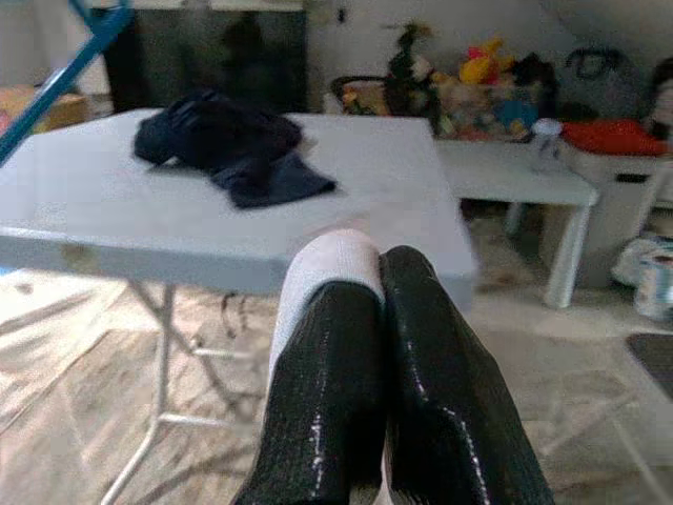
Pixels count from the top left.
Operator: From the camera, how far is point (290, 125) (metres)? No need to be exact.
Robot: Depth: 0.68 metres.
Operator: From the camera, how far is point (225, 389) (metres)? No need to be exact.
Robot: Depth: 1.11 metres.
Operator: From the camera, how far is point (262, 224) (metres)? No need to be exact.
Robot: Depth: 0.40 metres.
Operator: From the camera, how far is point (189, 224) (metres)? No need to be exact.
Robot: Depth: 0.40 metres.
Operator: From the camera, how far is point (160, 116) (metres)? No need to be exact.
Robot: Depth: 0.54 metres.
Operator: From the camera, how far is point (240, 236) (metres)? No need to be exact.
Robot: Depth: 0.38 metres.
